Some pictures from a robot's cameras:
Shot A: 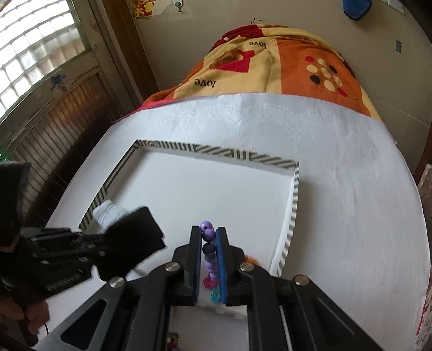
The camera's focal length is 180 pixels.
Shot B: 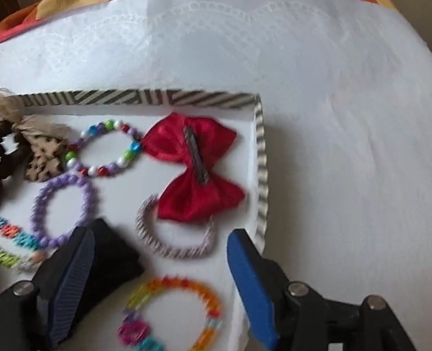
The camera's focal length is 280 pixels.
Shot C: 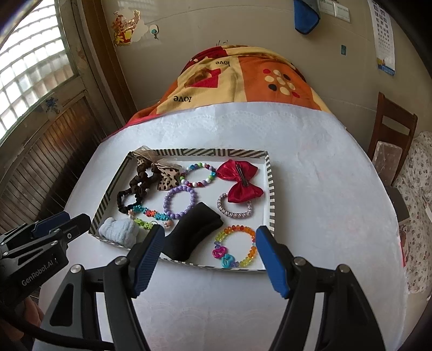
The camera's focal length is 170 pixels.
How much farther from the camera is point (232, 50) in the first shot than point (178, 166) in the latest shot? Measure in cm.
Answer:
9.3
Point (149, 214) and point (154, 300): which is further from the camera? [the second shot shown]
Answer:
point (149, 214)
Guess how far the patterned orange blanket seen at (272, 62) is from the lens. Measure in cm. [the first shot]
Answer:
38.3
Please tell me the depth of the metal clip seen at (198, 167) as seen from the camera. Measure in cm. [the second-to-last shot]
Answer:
21.6
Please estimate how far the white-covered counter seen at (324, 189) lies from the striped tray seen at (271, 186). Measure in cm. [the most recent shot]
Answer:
13.1
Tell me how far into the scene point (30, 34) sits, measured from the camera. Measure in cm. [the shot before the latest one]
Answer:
29.1
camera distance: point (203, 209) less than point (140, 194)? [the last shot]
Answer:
yes
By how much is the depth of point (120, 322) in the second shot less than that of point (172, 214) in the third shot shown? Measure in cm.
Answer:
11.3
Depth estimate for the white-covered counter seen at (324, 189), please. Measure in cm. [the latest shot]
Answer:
28.0
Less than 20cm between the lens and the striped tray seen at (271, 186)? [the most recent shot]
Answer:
no
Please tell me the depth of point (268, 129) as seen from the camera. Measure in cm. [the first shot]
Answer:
31.9
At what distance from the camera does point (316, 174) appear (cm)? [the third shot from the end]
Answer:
27.9
